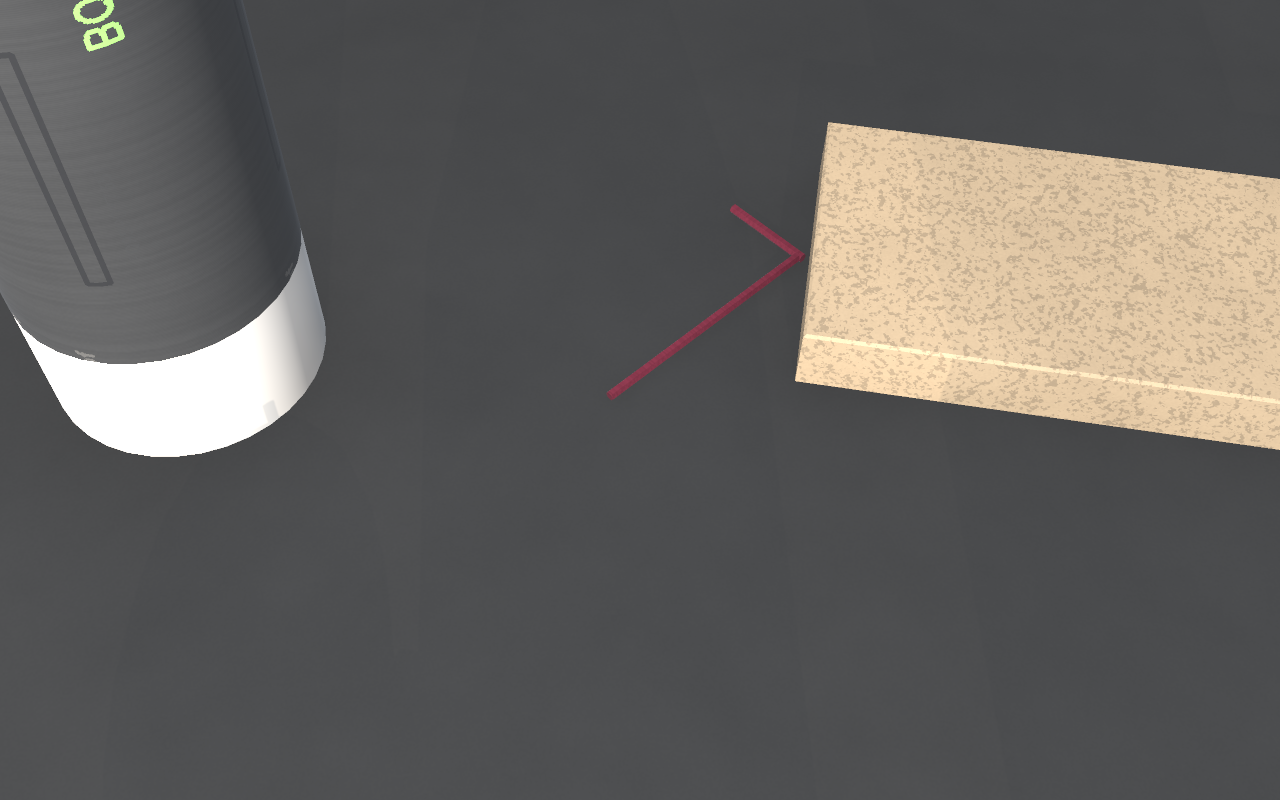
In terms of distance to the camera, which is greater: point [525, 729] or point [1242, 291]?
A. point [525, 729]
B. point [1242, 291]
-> B.
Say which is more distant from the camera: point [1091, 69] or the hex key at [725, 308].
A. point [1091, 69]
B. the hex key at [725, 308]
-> A.
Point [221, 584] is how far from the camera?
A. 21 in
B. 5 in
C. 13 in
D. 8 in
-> C.
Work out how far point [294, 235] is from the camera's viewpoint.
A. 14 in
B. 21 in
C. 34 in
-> A.
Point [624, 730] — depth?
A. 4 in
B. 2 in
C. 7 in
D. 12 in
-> D.
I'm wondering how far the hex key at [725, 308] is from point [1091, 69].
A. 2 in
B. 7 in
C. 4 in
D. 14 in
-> B.
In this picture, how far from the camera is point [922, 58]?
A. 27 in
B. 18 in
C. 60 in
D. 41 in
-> B.
